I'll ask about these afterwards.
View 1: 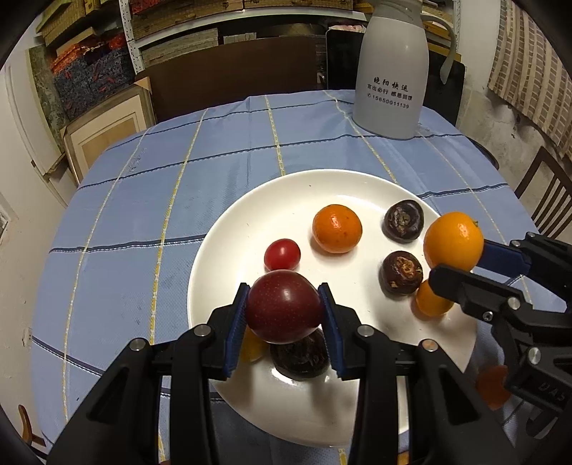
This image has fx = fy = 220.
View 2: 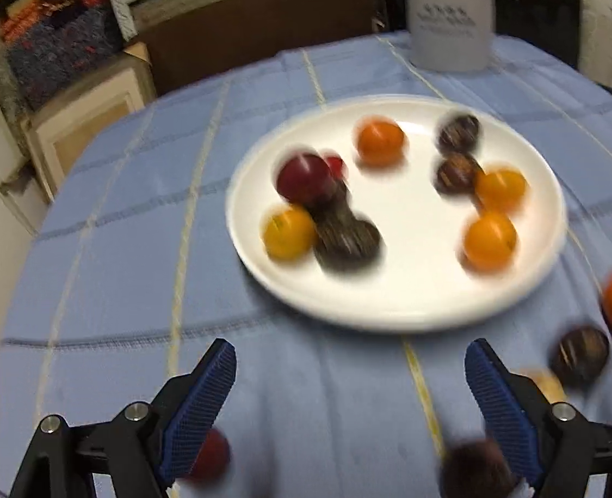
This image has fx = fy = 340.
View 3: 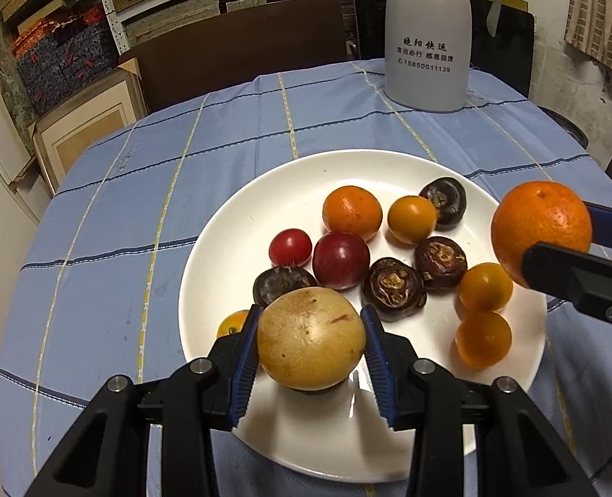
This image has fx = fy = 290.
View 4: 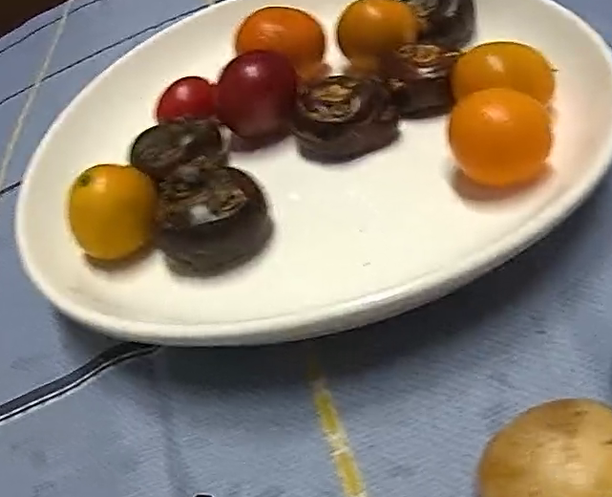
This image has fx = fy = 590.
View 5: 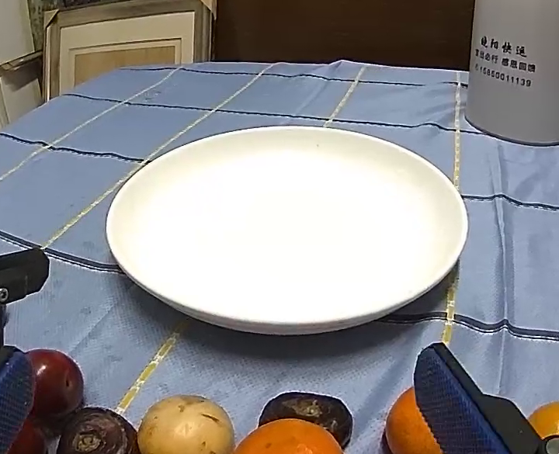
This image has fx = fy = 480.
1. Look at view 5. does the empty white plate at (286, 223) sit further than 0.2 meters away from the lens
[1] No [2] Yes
[2]
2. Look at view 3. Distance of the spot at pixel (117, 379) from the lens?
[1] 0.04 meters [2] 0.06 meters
[2]
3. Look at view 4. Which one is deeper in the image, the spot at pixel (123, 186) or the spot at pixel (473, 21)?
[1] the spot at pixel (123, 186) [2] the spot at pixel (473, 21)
[2]
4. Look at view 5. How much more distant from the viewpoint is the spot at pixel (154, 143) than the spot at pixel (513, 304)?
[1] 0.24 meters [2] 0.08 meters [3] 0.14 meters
[1]
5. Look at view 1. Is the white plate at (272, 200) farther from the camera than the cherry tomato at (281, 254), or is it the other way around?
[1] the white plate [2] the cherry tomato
[1]
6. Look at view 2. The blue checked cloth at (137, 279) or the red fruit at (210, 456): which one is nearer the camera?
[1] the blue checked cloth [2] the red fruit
[2]
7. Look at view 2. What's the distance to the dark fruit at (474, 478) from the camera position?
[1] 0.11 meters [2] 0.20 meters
[1]
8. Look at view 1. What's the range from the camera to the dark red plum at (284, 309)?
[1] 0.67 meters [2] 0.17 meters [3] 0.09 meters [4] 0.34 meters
[3]
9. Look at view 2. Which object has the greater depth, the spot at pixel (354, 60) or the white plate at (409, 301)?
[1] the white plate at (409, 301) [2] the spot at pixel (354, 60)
[2]
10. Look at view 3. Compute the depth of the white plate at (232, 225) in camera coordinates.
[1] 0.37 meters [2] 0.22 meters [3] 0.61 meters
[2]
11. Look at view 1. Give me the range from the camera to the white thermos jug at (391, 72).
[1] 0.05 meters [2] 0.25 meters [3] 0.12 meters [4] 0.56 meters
[2]
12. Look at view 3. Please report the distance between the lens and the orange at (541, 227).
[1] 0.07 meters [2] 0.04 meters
[1]
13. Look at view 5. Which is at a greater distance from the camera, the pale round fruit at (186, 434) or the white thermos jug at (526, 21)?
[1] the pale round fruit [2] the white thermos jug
[2]
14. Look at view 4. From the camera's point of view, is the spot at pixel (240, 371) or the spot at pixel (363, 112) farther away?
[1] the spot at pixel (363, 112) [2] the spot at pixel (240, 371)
[1]
